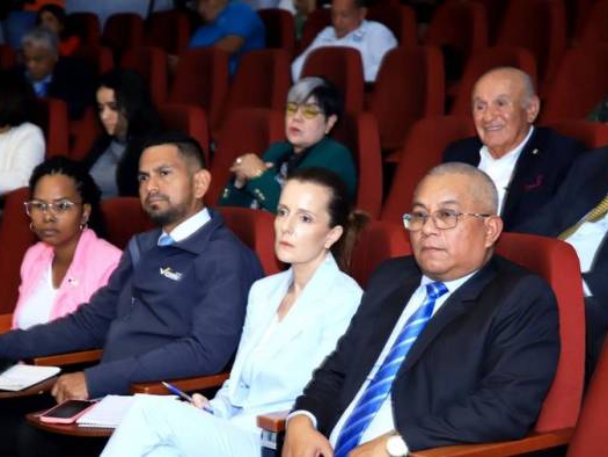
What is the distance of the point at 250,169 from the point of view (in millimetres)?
3840

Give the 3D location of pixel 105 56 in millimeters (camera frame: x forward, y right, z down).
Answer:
(6170, -972, -844)

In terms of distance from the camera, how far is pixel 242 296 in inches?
118

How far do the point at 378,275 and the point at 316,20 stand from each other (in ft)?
12.3

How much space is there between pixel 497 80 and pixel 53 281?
1.38 m

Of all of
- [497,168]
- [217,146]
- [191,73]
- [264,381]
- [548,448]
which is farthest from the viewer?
[191,73]

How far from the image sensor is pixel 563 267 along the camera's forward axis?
2.38m

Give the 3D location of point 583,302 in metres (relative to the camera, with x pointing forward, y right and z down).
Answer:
(2.38, 0.53, 0.14)

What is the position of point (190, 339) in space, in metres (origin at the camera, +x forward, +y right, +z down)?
(2.93, -0.26, 0.26)

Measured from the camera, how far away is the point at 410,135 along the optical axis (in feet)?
12.4

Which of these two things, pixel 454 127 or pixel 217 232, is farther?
pixel 454 127

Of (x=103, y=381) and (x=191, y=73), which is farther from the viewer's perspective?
(x=191, y=73)

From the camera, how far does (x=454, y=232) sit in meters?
2.40

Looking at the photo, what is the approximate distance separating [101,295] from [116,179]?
1.01 m

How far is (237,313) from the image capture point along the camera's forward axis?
2957 mm

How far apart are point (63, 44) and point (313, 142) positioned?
3314mm

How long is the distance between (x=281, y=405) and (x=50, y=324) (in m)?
0.88

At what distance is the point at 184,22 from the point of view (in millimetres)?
6917

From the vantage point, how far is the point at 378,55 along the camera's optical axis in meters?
5.47

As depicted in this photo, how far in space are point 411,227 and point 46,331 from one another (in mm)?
1243

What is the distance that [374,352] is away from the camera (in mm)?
2498

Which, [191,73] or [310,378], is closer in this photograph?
[310,378]

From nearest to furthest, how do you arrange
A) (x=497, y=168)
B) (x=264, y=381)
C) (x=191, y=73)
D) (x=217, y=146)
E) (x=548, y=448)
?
(x=548, y=448), (x=264, y=381), (x=497, y=168), (x=217, y=146), (x=191, y=73)
